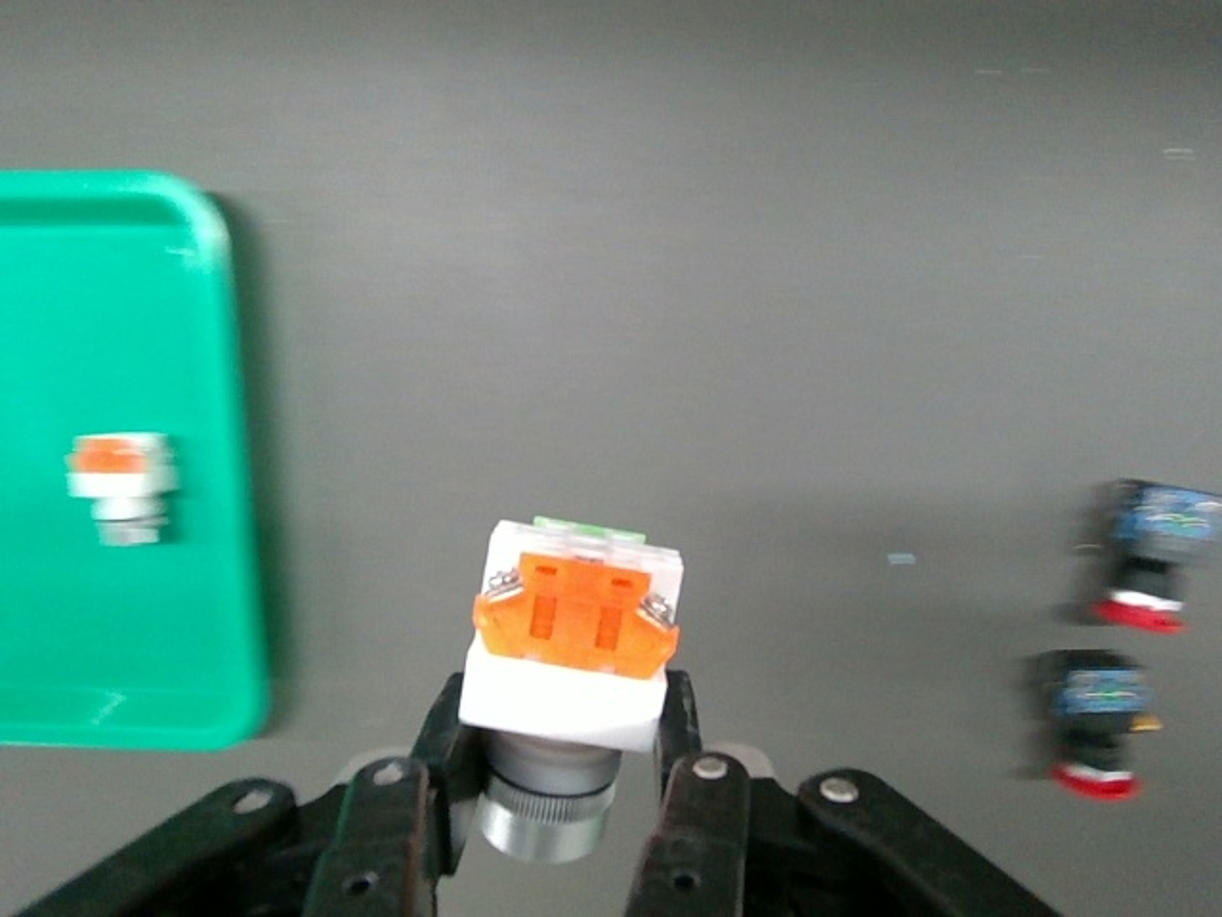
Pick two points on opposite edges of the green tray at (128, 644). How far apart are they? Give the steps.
Physical span ≈ 33.3 cm
Opposite edges: (133, 172), (133, 747)
Span in pixels = 747 − 172 = 575 px
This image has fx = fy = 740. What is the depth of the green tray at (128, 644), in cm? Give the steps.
Depth = focal length × physical span / span in pixels = 740 × 33.3 / 575 = 42.9 cm
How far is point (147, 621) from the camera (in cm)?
45.9
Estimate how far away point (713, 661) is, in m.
0.438
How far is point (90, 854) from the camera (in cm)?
49.3
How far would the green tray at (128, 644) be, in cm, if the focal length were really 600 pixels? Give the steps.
Depth = focal length × physical span / span in pixels = 600 × 33.3 / 575 = 34.7 cm
